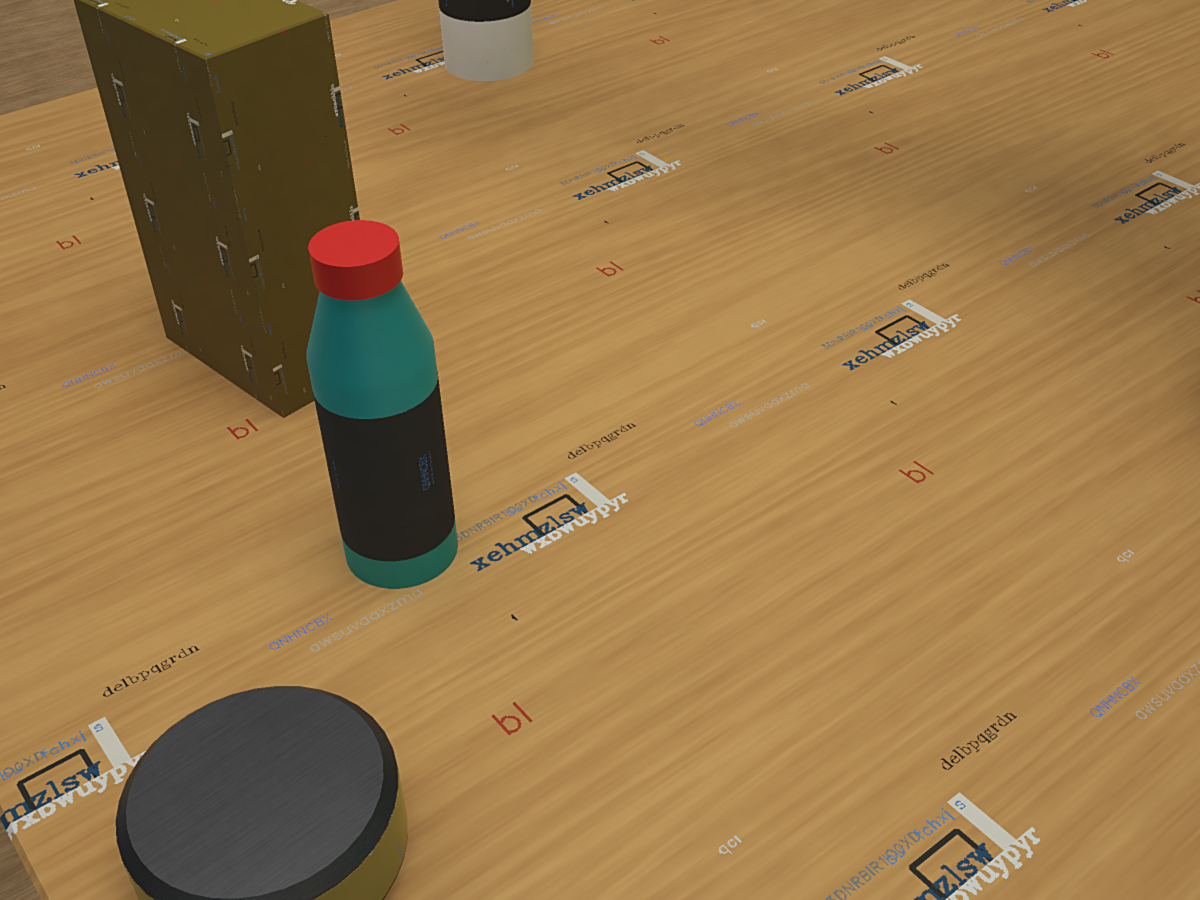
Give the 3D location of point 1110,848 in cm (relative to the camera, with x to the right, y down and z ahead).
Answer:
(16.2, 12.6, 42.3)

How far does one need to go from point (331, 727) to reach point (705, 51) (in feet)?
2.034

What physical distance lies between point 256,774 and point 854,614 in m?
0.225

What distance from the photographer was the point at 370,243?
1.455 ft

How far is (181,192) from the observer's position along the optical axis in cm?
56.1

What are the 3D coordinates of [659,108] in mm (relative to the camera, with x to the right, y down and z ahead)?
(37, -215, 837)

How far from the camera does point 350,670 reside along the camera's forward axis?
0.486m

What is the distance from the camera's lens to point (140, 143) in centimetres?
56.5

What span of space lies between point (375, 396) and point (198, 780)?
0.137 metres

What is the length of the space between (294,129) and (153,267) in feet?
0.419

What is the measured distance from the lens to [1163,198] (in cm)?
73.8

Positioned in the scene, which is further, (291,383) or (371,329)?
(291,383)

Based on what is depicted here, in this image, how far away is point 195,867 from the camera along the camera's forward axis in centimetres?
38.4

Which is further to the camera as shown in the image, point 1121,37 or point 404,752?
point 1121,37

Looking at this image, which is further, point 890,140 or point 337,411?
point 890,140

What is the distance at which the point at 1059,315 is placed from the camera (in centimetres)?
65.2

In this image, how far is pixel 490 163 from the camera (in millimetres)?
785

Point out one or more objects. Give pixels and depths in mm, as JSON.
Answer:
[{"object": "box", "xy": [228, 171], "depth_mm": 522}, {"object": "bottle", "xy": [379, 409], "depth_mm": 461}]
